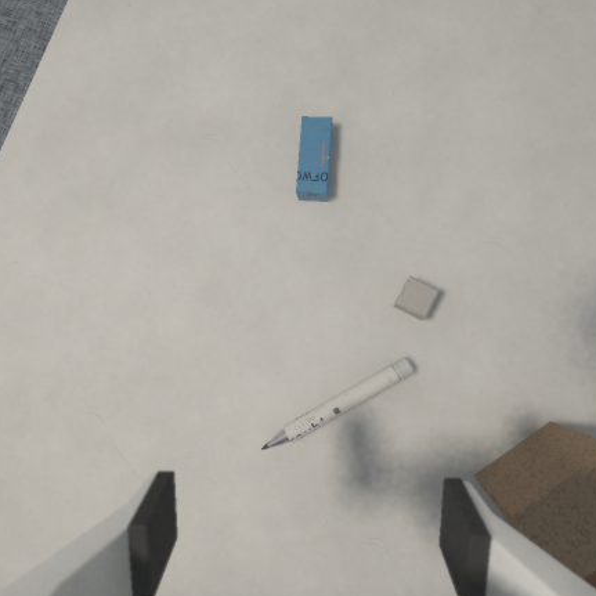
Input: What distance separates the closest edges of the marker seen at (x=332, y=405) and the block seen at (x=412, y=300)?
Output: Around 2.8 cm.
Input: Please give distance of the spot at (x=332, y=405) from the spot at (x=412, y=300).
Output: Around 8.9 cm.
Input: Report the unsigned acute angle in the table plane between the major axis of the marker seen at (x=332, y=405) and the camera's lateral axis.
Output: Around 30 deg.
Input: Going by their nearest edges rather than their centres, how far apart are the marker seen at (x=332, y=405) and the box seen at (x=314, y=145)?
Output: Around 12.4 cm.
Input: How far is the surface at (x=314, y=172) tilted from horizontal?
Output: Around 0 deg.
